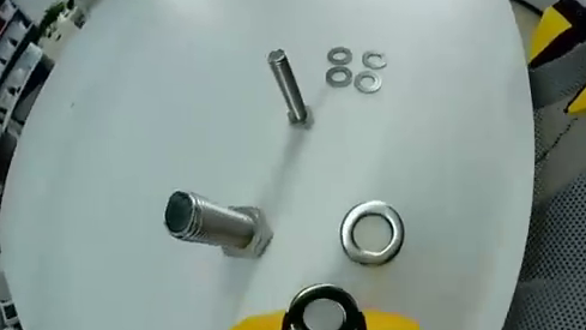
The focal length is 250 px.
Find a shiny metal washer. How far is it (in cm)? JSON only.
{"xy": [372, 208], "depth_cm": 14.2}
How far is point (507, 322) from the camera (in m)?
0.117
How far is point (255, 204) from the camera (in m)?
0.154
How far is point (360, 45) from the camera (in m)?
0.172
